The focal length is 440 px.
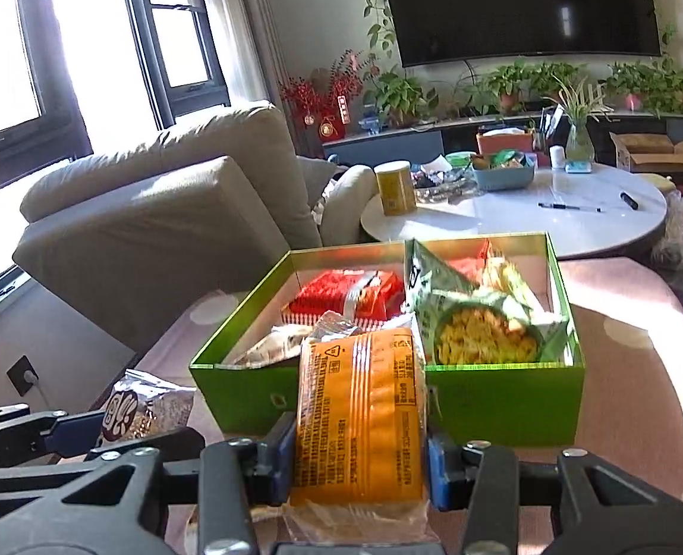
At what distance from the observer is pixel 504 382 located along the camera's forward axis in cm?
24.1

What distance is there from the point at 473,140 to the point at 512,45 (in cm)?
63.8

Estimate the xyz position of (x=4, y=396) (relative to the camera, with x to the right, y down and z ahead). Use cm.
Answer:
(-90.5, 29.0, 89.4)

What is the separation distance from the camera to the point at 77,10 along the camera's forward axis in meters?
1.310

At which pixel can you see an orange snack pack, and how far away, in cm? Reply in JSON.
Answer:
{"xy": [359, 422], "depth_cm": 11.7}

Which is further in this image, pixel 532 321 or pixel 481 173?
pixel 481 173

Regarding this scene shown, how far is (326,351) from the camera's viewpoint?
0.445ft

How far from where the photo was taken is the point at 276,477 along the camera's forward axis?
93 mm

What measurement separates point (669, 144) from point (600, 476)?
8.519 ft

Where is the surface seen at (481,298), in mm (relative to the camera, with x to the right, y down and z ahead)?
(88, 13, 269)

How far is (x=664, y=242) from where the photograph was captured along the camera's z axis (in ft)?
2.370

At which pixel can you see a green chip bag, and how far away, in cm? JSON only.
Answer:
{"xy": [478, 321], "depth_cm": 25.9}

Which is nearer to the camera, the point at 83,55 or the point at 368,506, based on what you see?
the point at 368,506

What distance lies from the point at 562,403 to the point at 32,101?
1.638m

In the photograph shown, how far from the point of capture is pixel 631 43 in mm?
1910

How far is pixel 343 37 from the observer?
234.7 centimetres

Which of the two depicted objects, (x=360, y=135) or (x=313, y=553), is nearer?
(x=313, y=553)

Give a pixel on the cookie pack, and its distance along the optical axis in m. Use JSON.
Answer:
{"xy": [145, 407], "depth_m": 0.168}

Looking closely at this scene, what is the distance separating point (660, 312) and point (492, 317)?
0.221m

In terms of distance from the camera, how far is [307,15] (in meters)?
2.317
